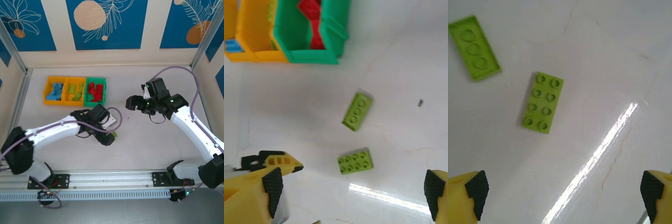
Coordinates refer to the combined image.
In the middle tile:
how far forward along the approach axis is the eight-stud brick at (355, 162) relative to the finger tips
Approx. 0.178m

